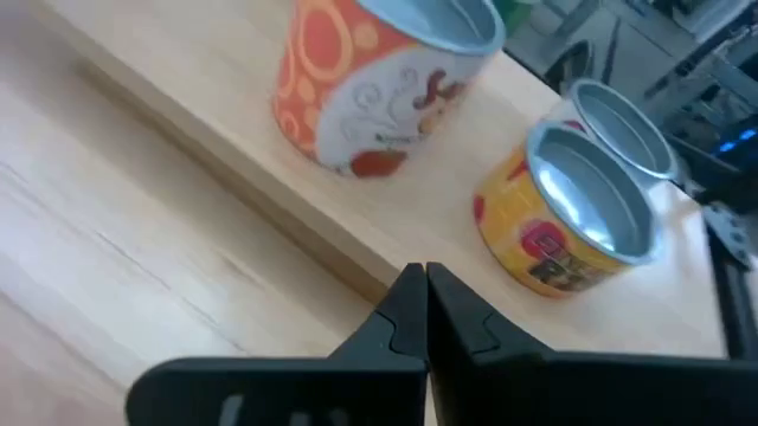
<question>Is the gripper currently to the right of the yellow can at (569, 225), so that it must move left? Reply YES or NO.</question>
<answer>NO</answer>
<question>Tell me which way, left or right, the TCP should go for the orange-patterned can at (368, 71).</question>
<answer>left</answer>
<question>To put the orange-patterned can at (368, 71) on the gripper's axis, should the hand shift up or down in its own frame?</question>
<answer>up</answer>
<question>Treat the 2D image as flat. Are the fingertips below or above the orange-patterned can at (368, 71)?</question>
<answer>below</answer>
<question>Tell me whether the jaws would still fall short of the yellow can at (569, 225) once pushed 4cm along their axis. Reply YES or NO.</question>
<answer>NO</answer>
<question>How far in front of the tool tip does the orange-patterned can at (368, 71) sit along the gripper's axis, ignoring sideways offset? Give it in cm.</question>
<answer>approx. 1.5cm</answer>
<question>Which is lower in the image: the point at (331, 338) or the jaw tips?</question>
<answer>the point at (331, 338)</answer>
